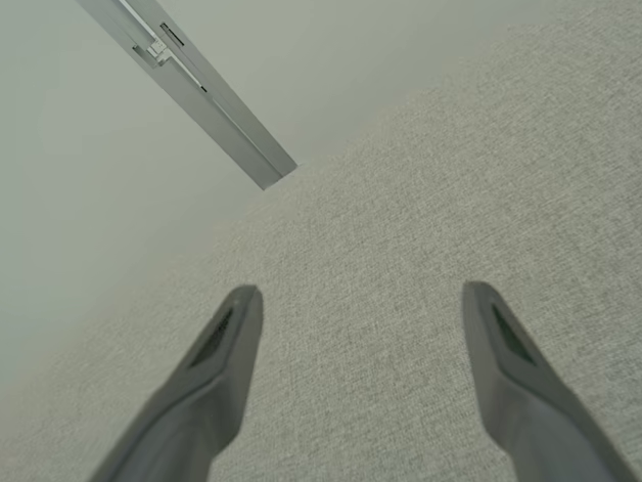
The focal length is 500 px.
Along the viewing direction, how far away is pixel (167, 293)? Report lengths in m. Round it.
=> 0.42 m
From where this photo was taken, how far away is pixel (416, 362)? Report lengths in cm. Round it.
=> 21 cm
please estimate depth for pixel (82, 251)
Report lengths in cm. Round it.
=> 86 cm
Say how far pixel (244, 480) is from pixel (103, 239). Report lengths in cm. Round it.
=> 71 cm
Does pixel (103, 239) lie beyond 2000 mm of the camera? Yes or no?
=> no
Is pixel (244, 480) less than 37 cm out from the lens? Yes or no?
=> yes
